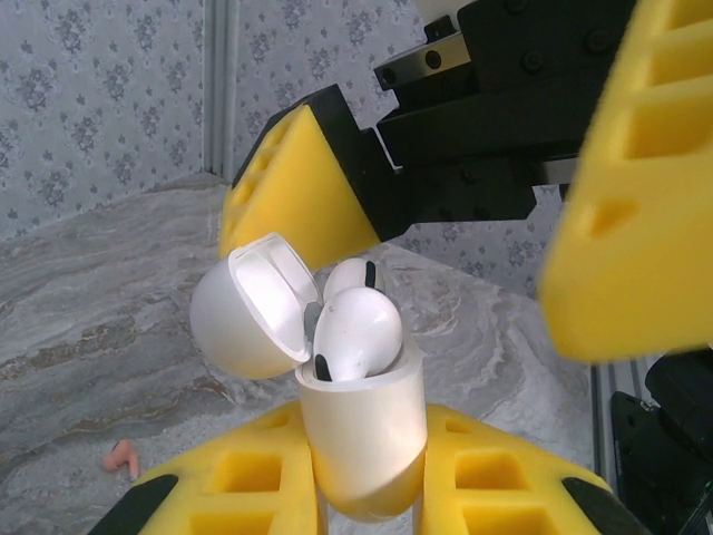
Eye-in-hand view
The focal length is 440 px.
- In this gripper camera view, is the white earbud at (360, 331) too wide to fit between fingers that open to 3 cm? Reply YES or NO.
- NO
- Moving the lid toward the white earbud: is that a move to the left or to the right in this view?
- right
